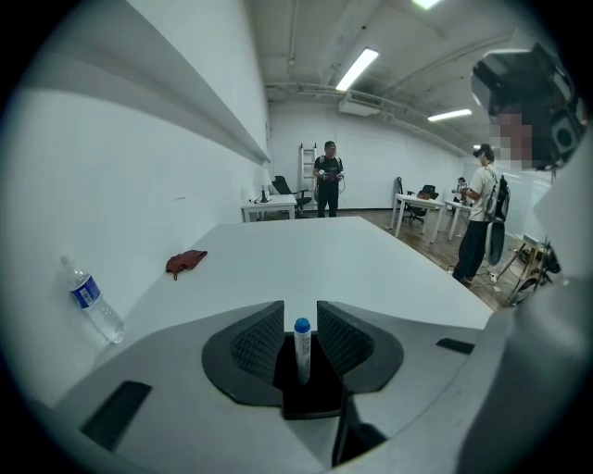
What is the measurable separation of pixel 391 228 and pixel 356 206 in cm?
144.7

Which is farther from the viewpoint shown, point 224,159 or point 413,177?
point 413,177

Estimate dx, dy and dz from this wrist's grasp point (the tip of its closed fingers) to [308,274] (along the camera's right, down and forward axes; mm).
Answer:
(17, 63, 303)

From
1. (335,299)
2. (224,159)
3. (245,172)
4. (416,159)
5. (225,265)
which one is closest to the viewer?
(335,299)

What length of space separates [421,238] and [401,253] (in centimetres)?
282.7

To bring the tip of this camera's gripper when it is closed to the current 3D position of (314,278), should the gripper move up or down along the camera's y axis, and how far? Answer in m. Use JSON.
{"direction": "down", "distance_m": 0.070}

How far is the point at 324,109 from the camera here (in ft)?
9.569

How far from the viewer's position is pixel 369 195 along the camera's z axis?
12.757 feet

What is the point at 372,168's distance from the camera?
3592mm

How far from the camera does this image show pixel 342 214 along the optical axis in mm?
3767

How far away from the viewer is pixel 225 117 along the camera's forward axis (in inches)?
26.05

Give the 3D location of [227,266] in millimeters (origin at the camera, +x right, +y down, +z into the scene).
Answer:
(-255, 107, 456)

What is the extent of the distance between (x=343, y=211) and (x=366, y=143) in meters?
2.116

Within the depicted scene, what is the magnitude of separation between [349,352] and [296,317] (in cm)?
24.2

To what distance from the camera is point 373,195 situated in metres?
3.899

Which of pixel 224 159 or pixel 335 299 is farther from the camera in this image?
pixel 224 159

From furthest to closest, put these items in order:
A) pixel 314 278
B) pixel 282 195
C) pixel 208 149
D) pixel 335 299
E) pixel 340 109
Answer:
pixel 340 109 → pixel 282 195 → pixel 208 149 → pixel 314 278 → pixel 335 299

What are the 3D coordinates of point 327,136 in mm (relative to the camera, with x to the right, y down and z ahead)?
(730, -2629, 3198)

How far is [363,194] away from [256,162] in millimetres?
3144

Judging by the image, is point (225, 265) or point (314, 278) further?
point (225, 265)

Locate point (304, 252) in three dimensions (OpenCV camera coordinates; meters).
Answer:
(0.018, 0.063, 0.534)

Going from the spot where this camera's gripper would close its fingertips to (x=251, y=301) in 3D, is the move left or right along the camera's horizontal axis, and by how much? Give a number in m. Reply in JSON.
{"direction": "left", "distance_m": 0.128}

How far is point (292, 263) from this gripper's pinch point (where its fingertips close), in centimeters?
36.4

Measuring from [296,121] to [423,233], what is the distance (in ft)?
13.435

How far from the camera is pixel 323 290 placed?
352 millimetres

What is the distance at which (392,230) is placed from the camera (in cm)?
269.8

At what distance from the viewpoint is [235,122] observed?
78.1 centimetres
